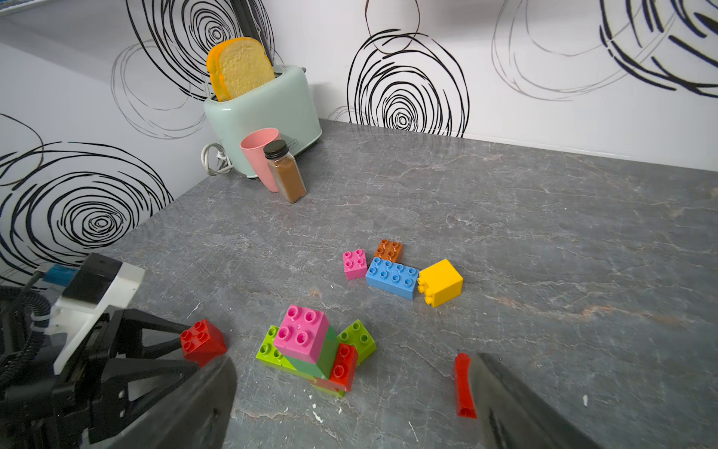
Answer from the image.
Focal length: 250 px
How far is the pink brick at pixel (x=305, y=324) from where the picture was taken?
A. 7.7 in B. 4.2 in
A
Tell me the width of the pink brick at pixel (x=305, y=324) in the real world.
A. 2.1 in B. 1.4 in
B
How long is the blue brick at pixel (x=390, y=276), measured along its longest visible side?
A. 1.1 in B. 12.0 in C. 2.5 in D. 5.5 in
C
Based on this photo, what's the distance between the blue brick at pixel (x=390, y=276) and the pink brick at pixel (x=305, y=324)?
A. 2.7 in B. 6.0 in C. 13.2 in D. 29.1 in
B
